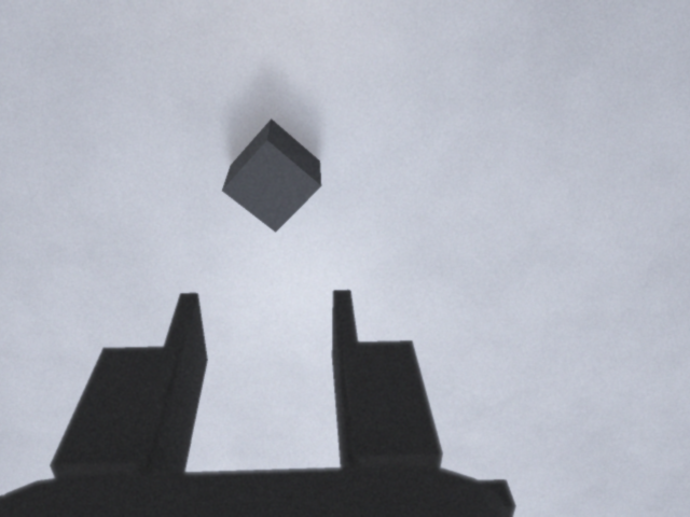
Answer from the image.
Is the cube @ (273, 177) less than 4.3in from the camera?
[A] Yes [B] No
B
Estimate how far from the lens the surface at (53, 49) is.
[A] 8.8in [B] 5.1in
A
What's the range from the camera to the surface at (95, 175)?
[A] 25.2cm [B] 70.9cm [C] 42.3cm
A
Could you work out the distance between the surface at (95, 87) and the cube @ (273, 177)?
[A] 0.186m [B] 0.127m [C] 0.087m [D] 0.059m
C
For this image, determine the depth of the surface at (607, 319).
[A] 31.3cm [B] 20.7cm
A
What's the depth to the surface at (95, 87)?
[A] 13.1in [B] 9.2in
B
